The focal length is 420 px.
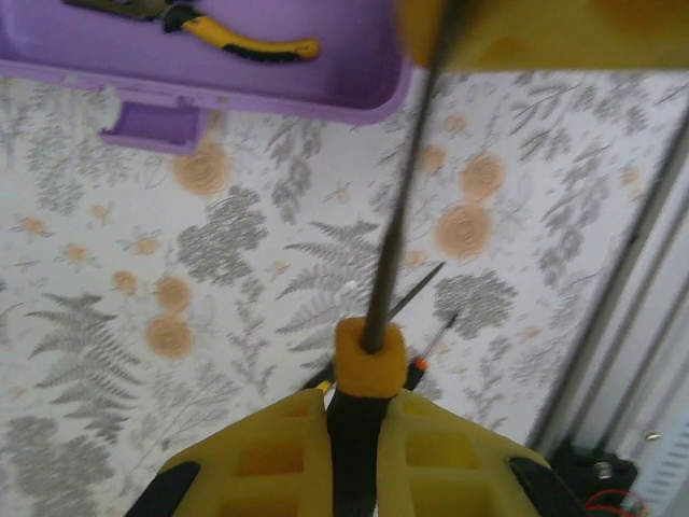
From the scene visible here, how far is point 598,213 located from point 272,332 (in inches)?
10.22

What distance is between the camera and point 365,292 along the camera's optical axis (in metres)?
0.325

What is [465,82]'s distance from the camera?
10.65 inches

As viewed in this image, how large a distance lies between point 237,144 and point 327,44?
0.294 feet

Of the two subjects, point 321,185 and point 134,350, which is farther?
point 134,350

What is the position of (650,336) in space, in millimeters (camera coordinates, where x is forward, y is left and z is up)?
(325, -237, -61)

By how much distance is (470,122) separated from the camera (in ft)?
0.915

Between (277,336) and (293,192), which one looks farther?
(277,336)

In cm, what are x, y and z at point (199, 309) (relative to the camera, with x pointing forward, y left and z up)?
(33.7, 12.0, -4.1)

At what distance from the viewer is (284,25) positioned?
261mm

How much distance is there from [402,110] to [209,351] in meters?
0.244

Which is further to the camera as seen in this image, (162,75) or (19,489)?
(19,489)

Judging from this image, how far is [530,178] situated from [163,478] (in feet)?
0.949

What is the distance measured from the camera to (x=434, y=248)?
31.0 centimetres

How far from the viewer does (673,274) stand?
30.4cm

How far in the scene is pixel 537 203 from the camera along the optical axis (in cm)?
29.5

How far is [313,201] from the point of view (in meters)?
0.303
